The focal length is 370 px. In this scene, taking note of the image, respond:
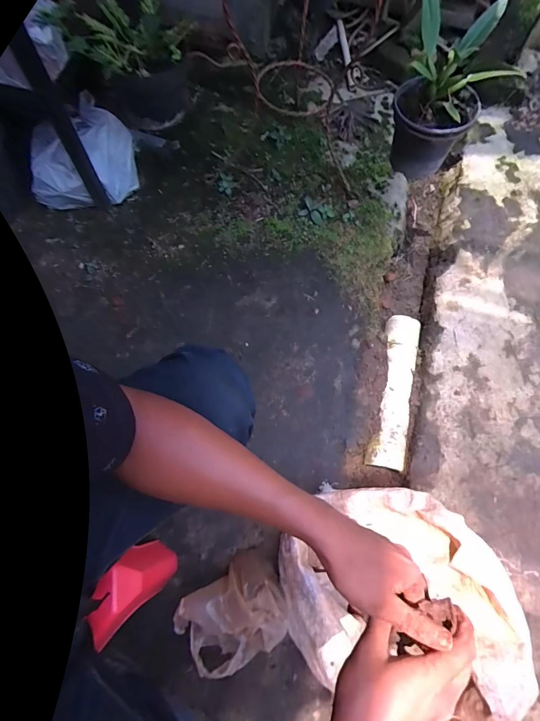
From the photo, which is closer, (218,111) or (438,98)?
(438,98)

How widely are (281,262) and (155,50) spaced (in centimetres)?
49.7

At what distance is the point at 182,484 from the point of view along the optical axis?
14.12 inches

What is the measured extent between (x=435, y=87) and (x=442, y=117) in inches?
2.29

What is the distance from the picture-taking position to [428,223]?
1.127 metres

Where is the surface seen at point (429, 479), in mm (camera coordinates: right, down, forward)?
(344, 256, 796)

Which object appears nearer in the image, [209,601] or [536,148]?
[209,601]

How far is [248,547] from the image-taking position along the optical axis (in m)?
0.756

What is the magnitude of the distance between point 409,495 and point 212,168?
95.8cm

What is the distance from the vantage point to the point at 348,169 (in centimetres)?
105.4

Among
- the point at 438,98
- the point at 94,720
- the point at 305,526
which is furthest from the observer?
the point at 438,98

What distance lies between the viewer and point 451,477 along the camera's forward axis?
78.7 centimetres

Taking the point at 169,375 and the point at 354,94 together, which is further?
the point at 354,94

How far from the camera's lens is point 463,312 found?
0.935m

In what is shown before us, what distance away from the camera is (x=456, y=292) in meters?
0.957

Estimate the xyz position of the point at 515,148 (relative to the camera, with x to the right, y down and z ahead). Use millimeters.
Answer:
(747, -646, 1128)

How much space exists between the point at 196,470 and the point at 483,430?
0.720 m

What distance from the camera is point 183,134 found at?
3.644 ft

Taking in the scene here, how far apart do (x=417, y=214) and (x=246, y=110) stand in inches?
24.18

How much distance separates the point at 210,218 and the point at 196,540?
79.0cm

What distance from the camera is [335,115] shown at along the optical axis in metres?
1.110

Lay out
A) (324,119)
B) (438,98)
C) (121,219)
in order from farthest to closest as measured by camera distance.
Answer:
(324,119) → (121,219) → (438,98)

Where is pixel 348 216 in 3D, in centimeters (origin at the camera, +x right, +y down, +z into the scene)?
(21.6, -39.6, 101.8)
